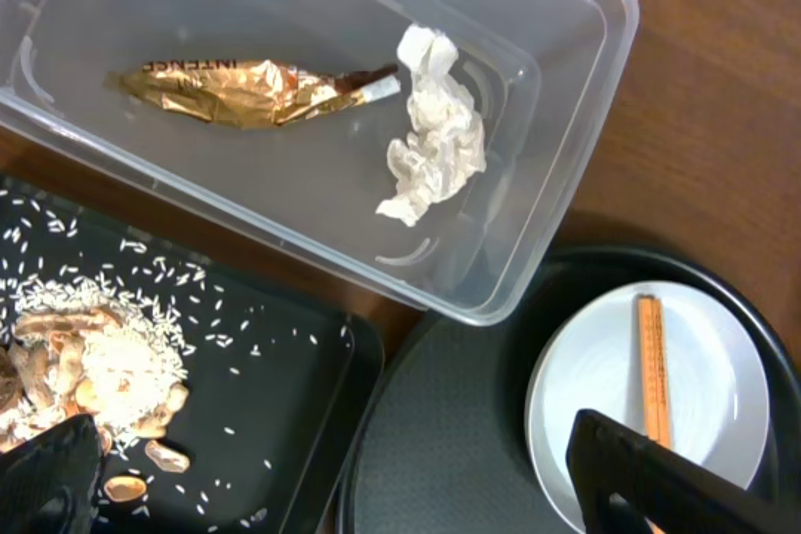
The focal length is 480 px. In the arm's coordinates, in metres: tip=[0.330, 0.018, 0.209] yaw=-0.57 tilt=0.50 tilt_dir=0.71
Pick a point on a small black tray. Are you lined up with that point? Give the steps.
Small black tray: at (294, 399)
Where the gripper would land: (284, 327)
Error right in the picture ≈ 0.008 m
Error up in the picture ≈ -0.047 m
Picture right, in the arm's axes = (cos(yaw), sin(yaw)) = (cos(-0.57), sin(-0.57)) = (0.842, -0.540)
Picture up, in the arm's axes = (-sin(yaw), cos(yaw)) = (0.540, 0.842)
Move = error right * picture right + error up * picture up = 0.008 * (0.842, -0.540) + (-0.047) * (0.540, 0.842) = (-0.019, -0.044) m
Target = tip + move = (0.330, 0.018) + (-0.019, -0.044) = (0.311, -0.026) m
Distance to move = sqrt((-0.019)^2 + (-0.044)^2) = 0.048 m
Lined up (within 0.02 m)? 0.048 >= 0.02, so no
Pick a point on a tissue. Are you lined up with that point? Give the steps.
Tissue: at (438, 157)
Where the gripper would land: (284, 327)
Error right in the picture ≈ 0.085 m
Error up in the picture ≈ 0.102 m
Picture right, in the arm's axes = (cos(yaw), sin(yaw)) = (cos(-0.57), sin(-0.57)) = (0.842, -0.540)
Picture up, in the arm's axes = (-sin(yaw), cos(yaw)) = (0.540, 0.842)
Move = error right * picture right + error up * picture up = 0.085 * (0.842, -0.540) + 0.102 * (0.540, 0.842) = (0.127, 0.040) m
Target = tip + move = (0.330, 0.018) + (0.127, 0.040) = (0.457, 0.058) m
Distance to move = sqrt(0.127^2 + 0.040^2) = 0.133 m
Lined up (within 0.02 m)? 0.133 >= 0.02, so no
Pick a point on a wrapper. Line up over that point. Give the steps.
Wrapper: at (238, 94)
Where the gripper would land: (284, 327)
Error right in the picture ≈ -0.029 m
Error up in the picture ≈ 0.138 m
Picture right, in the arm's axes = (cos(yaw), sin(yaw)) = (cos(-0.57), sin(-0.57)) = (0.842, -0.540)
Picture up, in the arm's axes = (-sin(yaw), cos(yaw)) = (0.540, 0.842)
Move = error right * picture right + error up * picture up = -0.029 * (0.842, -0.540) + 0.138 * (0.540, 0.842) = (0.050, 0.132) m
Target = tip + move = (0.330, 0.018) + (0.050, 0.132) = (0.380, 0.150) m
Distance to move = sqrt(0.050^2 + 0.132^2) = 0.141 m
Lined up to begin with (within 0.02 m)? 0.141 >= 0.02, so no
